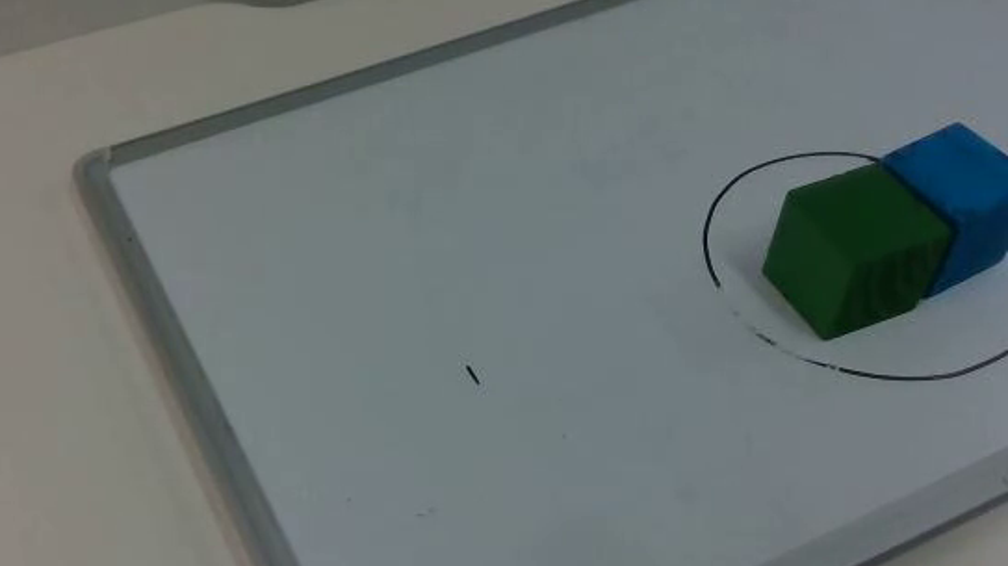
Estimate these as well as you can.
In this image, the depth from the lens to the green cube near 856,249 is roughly 47.2 cm.
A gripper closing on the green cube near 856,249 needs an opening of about 7.6 cm.
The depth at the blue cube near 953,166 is 50.0 cm.
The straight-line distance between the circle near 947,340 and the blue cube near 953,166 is 7.6 cm.
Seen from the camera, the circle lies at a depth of 50.4 cm.
